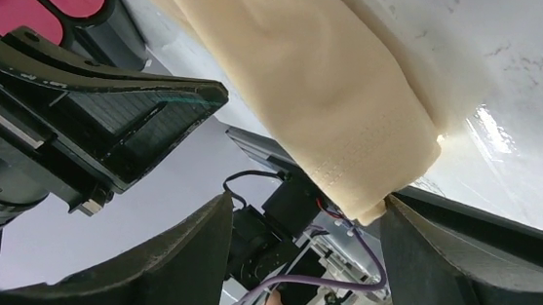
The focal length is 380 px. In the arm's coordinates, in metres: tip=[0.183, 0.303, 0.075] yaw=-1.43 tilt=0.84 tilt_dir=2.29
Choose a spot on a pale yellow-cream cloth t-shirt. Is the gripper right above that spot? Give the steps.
Pale yellow-cream cloth t-shirt: at (319, 79)
Where the gripper would land: (331, 170)
Offset right in the image ≈ -0.026 m
Offset up in the image ≈ 0.013 m
Image right, in the arm's axes = (cos(yaw), sin(yaw)) = (cos(-1.43), sin(-1.43)) = (0.140, -0.990)
Image up, in the arm's axes = (-sin(yaw), cos(yaw)) = (0.990, 0.140)
Move = offset right × image right + offset up × image up = -0.026 × (0.140, -0.990) + 0.013 × (0.990, 0.140) = (0.009, 0.028) m
Target = tip + move = (0.183, 0.303) + (0.009, 0.028) = (0.192, 0.331) m
Length of the move = √(0.009² + 0.028²) = 0.029 m
Lined up (within 0.02 m)? 0.029 ≥ 0.02, so no
